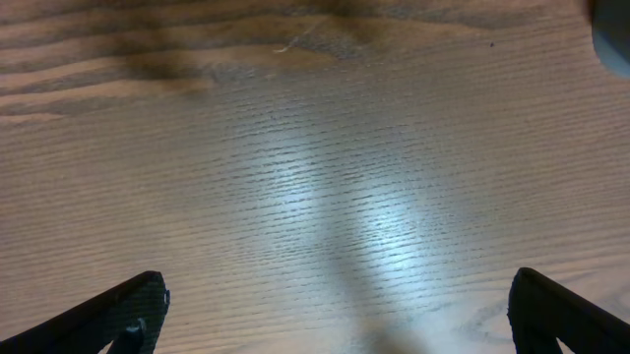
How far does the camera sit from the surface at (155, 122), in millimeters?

162 mm

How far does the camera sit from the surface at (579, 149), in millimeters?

190 mm

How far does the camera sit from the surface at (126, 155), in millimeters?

167 mm

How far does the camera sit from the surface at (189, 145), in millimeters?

168 mm

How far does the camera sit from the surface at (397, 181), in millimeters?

188 mm

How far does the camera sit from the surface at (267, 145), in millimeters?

172 mm

